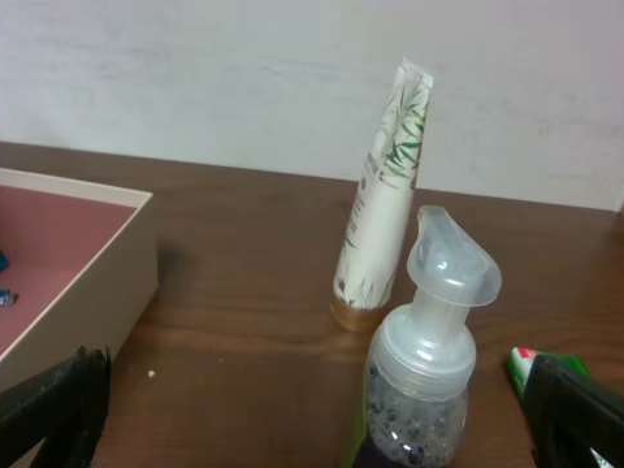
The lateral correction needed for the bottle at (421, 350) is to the right.
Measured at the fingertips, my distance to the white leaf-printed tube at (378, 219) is 213 mm.
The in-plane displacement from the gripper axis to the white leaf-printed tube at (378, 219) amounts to 43 mm right and 44 mm down.
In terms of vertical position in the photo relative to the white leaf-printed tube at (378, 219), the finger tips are further down.
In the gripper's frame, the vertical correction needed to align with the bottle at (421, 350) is 40 mm down.
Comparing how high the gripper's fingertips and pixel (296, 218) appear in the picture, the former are lower.
